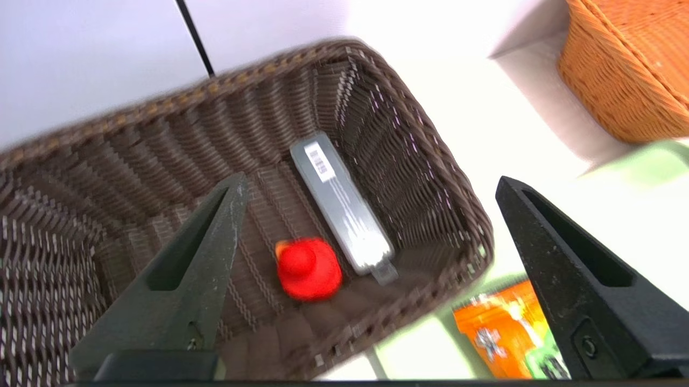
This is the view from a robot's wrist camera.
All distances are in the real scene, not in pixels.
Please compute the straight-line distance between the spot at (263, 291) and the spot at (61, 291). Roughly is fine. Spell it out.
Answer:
fourteen centimetres
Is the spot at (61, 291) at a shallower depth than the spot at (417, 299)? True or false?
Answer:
false
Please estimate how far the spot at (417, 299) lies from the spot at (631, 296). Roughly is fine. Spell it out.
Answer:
thirteen centimetres
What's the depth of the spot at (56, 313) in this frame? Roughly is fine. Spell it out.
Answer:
twenty-three centimetres
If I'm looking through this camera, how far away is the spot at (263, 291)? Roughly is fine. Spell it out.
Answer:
twenty-eight centimetres
